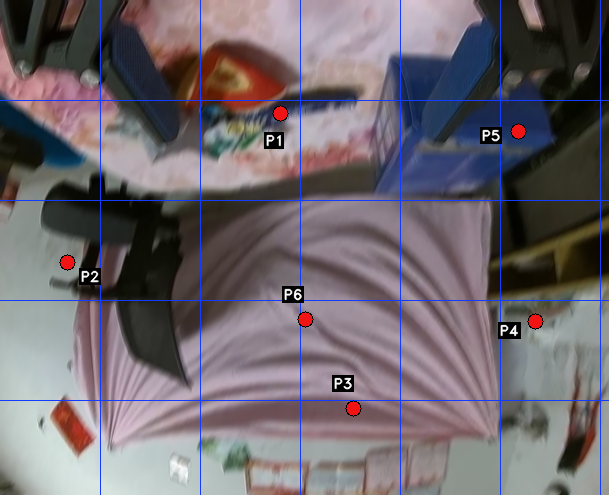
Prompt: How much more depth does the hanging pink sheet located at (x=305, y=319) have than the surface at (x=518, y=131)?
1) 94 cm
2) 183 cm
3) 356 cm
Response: 1)

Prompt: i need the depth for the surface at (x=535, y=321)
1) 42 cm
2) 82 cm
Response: 2)

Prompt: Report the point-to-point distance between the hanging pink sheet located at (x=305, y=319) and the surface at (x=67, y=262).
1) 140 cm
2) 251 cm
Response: 1)

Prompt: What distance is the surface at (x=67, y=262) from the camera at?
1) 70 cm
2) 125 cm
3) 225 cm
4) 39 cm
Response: 2)

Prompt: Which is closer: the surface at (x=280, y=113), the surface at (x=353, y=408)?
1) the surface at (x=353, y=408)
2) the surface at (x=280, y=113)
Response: 2)

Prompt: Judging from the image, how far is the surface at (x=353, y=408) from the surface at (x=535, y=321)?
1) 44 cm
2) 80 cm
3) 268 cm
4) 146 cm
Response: 2)

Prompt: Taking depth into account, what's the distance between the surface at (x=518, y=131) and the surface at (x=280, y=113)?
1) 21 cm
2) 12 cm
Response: 1)

